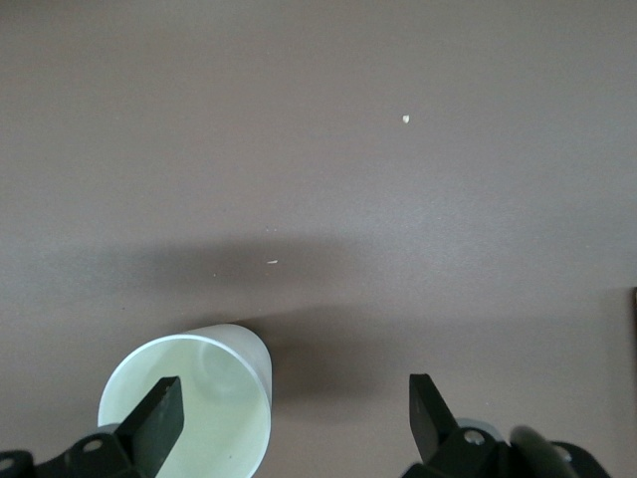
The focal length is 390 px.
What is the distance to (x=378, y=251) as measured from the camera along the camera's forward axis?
9.73 inches

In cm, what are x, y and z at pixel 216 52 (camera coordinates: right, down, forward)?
(-7.0, -12.7, 25.7)

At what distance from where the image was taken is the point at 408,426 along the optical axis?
24.2cm

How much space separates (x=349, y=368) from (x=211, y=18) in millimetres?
250

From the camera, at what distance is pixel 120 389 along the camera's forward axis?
0.176 metres

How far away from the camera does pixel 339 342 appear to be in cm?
24.6

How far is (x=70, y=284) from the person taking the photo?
0.835 ft

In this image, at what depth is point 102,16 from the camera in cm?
26.2

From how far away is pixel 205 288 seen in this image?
0.822 ft

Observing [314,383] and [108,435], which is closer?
[108,435]

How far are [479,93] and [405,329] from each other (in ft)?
0.525

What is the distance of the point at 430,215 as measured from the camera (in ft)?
0.810

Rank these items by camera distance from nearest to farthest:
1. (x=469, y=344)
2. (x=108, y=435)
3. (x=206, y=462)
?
(x=108, y=435)
(x=206, y=462)
(x=469, y=344)

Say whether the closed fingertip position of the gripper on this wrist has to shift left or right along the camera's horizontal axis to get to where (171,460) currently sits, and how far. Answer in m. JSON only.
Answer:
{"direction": "left", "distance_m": 0.062}

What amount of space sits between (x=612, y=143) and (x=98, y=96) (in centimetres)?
34.0

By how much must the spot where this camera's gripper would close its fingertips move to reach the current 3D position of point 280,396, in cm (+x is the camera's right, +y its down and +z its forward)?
(-1.5, 4.0, 8.2)

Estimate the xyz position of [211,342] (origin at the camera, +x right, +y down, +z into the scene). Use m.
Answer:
(-0.048, 0.045, 0.169)

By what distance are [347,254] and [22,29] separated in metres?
0.271

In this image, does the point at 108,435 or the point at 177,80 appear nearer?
the point at 108,435

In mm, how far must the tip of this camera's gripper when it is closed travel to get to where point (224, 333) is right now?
56

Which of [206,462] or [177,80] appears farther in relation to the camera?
[177,80]

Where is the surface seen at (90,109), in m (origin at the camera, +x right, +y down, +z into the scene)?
(-0.157, -0.089, 0.259)

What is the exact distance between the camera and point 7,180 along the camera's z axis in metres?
0.259

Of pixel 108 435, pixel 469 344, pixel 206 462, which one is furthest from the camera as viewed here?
pixel 469 344

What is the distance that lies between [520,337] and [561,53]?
0.185m

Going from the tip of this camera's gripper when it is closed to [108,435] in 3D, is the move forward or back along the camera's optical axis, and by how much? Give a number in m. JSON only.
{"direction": "back", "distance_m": 0.056}

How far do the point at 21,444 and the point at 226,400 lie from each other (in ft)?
0.455
